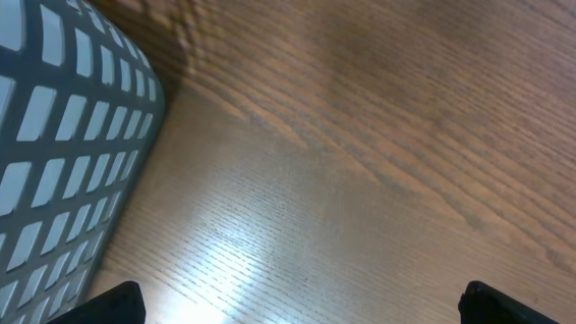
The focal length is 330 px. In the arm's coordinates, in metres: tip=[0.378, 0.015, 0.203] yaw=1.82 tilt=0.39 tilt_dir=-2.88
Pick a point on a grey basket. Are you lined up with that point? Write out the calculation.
Grey basket: pixel (68, 100)
Where the gripper would land: (300, 204)
Offset right in the image ≈ -0.108 m
Offset up in the image ≈ 0.068 m
Image right, in the arm's axes = (cos(yaw), sin(yaw)) = (cos(1.82), sin(1.82)) = (-0.247, 0.969)
Image up, in the arm's axes = (-sin(yaw), cos(yaw)) = (-0.969, -0.247)
Move = offset right × image right + offset up × image up = -0.108 × (-0.247, 0.969) + 0.068 × (-0.969, -0.247) = (-0.039, -0.121) m
Goal = tip + move = (0.378, 0.015) + (-0.039, -0.121) = (0.339, -0.106) m
Length of the move = √((-0.039)² + (-0.121)²) = 0.127 m
Lined up (within 0.02 m)? 0.127 ≥ 0.02, so no
